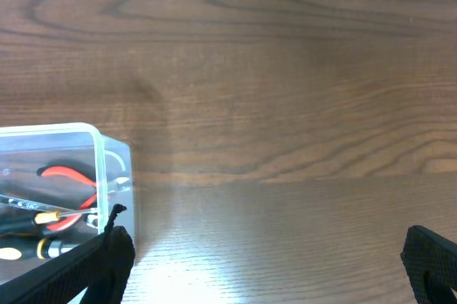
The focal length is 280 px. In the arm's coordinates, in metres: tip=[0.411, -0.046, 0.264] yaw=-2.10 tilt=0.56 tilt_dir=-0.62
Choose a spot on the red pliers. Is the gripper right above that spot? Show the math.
Red pliers: pixel (53, 171)
Going straight down, the gripper lands at: (255, 200)
Offset right in the image ≈ -0.253 m
Offset up in the image ≈ 0.035 m
Image right, in the arm's axes = (cos(yaw), sin(yaw)) = (cos(-2.10), sin(-2.10)) = (-0.505, -0.863)
Image up, in the arm's axes = (-sin(yaw), cos(yaw)) = (0.863, -0.505)
Move = offset right × image right + offset up × image up = -0.253 × (-0.505, -0.863) + 0.035 × (0.863, -0.505) = (0.158, 0.201) m
New position = tip + move = (0.411, -0.046) + (0.158, 0.201) = (0.569, 0.155) m
Length of the move = √(0.158² + 0.201²) = 0.256 m
Lined up (within 0.02 m)? 0.256 ≥ 0.02, so no
